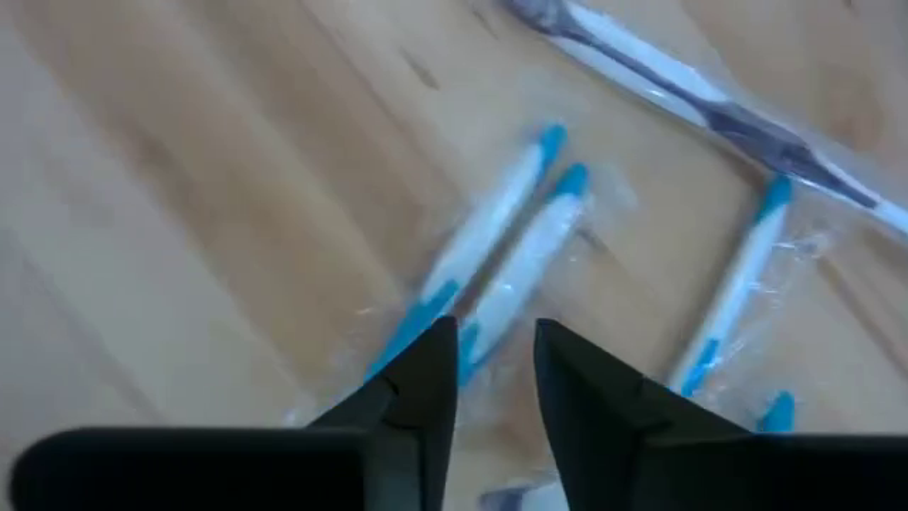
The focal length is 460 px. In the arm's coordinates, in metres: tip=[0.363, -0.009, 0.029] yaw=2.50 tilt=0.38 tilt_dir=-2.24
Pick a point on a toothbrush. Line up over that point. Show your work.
Toothbrush: at (464, 254)
Spot straight below the gripper: (485, 317)
Error right in the picture ≈ -0.006 m
Error up in the picture ≈ 0.020 m
Picture right, in the arm's axes = (cos(yaw), sin(yaw)) = (cos(2.50), sin(2.50)) = (-0.801, 0.598)
Picture up, in the arm's axes = (-sin(yaw), cos(yaw)) = (-0.598, -0.801)
Move = error right × picture right + error up × picture up = -0.006 × (-0.801, 0.598) + 0.020 × (-0.598, -0.801) = (-0.007, -0.020) m
Target = tip + move = (0.363, -0.009) + (-0.007, -0.020) = (0.356, -0.029) m
Distance to move = √((-0.007)² + (-0.020)²) = 0.021 m
Lined up already (within 0.02 m)? 0.021 ≥ 0.02, so no
